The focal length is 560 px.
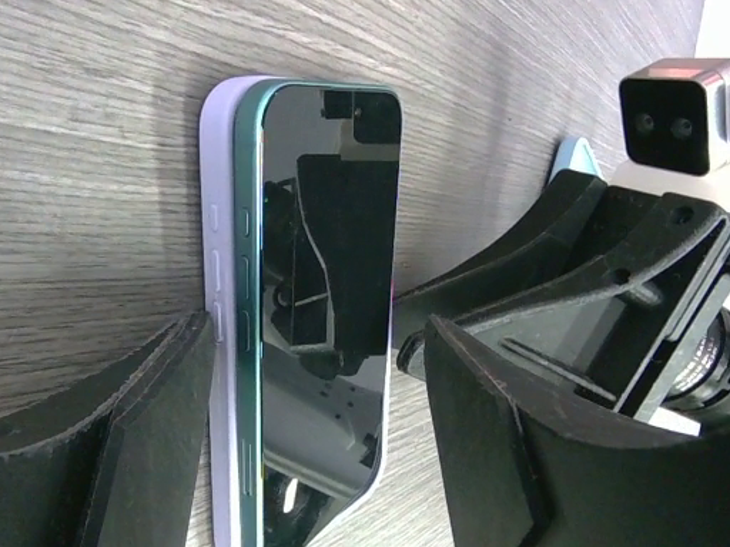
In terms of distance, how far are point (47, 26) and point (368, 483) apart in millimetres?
167

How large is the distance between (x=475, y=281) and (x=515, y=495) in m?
0.15

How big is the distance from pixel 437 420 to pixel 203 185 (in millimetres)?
82

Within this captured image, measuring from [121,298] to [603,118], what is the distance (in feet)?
1.33

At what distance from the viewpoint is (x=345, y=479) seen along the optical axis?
186 mm

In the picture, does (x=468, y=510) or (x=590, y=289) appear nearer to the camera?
(x=468, y=510)

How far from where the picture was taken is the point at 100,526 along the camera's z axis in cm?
7.2

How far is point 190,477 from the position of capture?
0.12 m

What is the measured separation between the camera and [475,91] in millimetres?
259

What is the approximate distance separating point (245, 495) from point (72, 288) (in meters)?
0.07

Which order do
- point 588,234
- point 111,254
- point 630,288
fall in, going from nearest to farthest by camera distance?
point 111,254, point 630,288, point 588,234

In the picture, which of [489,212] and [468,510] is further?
[489,212]

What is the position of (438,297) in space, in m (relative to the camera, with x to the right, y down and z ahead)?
(0.028, 0.009, 0.222)

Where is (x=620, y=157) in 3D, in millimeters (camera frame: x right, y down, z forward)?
(222, -101, 494)

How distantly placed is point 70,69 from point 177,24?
0.03 metres

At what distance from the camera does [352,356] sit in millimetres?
176

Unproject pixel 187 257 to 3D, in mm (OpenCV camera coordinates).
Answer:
(-47, -4, 145)

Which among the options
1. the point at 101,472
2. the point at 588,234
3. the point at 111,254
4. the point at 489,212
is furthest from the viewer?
the point at 489,212

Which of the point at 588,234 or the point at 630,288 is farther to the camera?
the point at 588,234

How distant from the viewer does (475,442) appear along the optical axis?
0.342 ft

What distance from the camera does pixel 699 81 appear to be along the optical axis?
21.4 cm

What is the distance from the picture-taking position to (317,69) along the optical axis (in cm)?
17.3

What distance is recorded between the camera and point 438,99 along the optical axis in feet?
0.77
